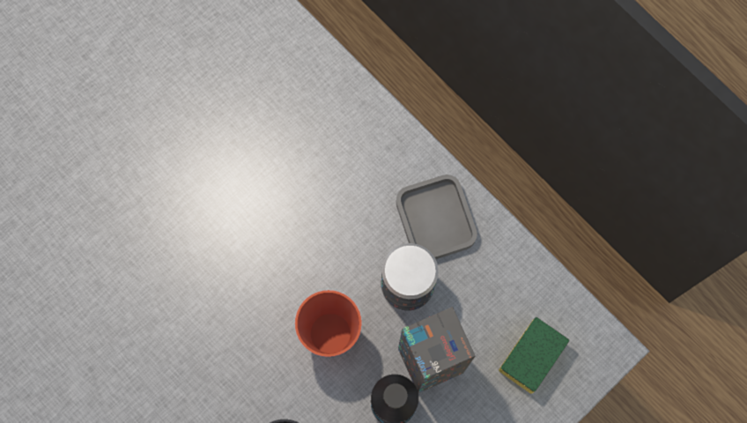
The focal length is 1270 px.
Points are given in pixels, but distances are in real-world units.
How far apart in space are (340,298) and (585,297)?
13.79 inches

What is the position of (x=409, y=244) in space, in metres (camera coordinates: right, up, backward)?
(0.047, -0.043, -1.667)

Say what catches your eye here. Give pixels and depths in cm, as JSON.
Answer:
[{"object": "tray", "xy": [437, 216], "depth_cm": 178.4}, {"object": "box", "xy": [435, 349], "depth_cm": 154.0}]

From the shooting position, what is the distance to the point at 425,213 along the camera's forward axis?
5.855 feet

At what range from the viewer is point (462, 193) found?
177.3 cm

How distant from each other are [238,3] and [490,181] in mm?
848

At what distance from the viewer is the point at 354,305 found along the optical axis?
165.0cm

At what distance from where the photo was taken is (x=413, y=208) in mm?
1786

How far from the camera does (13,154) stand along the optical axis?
5.921 ft

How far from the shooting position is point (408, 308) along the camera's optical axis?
5.695 ft

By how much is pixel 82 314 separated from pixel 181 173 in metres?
0.24

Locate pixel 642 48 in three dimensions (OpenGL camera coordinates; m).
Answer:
(0.370, 0.223, -1.745)

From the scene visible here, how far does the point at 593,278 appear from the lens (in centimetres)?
250.2

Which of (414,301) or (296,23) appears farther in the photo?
(296,23)

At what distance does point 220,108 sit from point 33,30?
0.30 metres

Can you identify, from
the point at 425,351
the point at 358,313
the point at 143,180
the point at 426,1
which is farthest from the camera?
the point at 426,1

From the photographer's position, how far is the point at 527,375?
1700 millimetres

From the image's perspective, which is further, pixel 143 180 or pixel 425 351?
pixel 143 180
